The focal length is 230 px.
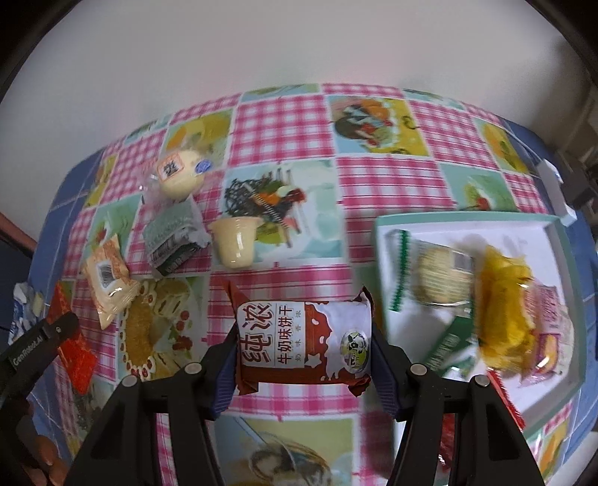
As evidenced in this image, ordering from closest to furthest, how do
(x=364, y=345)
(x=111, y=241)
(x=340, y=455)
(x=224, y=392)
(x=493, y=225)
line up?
(x=224, y=392), (x=364, y=345), (x=340, y=455), (x=493, y=225), (x=111, y=241)

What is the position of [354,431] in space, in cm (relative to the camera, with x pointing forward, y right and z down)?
(14.3, 4.1, 13.4)

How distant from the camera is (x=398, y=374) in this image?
2.83 inches

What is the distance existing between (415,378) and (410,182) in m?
0.211

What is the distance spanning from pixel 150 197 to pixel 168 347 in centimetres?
16.0

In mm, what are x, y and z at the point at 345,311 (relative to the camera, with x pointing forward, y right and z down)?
(101, 19, 22)

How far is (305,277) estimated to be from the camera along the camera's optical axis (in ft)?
0.627

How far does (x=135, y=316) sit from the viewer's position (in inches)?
7.48

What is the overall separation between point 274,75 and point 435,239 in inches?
12.77

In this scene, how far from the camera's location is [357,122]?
0.247 m

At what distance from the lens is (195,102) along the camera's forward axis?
0.957 ft

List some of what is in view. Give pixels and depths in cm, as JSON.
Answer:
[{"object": "pudding cup", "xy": [236, 243], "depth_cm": 17.3}, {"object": "teal tray", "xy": [379, 239], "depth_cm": 16.4}, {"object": "brown-and-white biscuit pack", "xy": [305, 346], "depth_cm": 9.6}]

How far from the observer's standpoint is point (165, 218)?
0.636 feet

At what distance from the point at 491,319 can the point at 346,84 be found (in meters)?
0.359

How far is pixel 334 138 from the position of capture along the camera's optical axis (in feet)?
0.794

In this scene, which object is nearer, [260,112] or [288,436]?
[288,436]

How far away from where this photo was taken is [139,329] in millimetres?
184

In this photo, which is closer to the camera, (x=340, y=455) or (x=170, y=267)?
(x=340, y=455)
